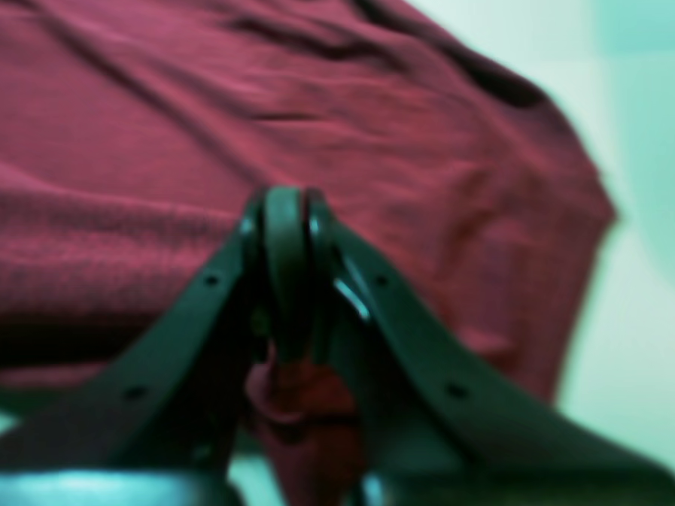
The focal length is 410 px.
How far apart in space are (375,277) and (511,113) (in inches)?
7.10

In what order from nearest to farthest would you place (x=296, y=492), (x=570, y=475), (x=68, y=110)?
(x=570, y=475) → (x=296, y=492) → (x=68, y=110)

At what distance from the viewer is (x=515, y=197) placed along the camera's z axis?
0.20 meters

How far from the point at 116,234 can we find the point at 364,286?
120mm

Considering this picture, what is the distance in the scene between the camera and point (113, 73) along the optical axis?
20.9 cm

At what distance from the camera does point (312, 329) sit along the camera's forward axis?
0.332 ft

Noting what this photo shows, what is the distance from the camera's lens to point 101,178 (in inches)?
7.25

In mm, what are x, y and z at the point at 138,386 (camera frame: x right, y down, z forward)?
(-28, 19, 56)

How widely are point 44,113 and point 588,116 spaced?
0.29m

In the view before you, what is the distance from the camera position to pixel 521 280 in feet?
0.61

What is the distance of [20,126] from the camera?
190 mm

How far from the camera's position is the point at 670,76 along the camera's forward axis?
0.847ft

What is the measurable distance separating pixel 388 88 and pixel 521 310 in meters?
0.13

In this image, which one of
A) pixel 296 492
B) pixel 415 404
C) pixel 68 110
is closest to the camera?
pixel 415 404

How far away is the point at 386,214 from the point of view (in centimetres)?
19.0

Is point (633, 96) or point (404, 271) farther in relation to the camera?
point (633, 96)

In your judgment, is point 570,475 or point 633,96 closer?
point 570,475

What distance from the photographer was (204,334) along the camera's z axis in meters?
0.07

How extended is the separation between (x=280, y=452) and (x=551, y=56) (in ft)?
0.86

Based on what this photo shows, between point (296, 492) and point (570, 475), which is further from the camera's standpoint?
point (296, 492)

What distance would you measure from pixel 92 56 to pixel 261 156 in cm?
11.4

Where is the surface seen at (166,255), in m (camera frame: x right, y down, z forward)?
(-0.067, 0.001, 0.156)

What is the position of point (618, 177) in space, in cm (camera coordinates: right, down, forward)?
(13.9, -3.8, 21.7)
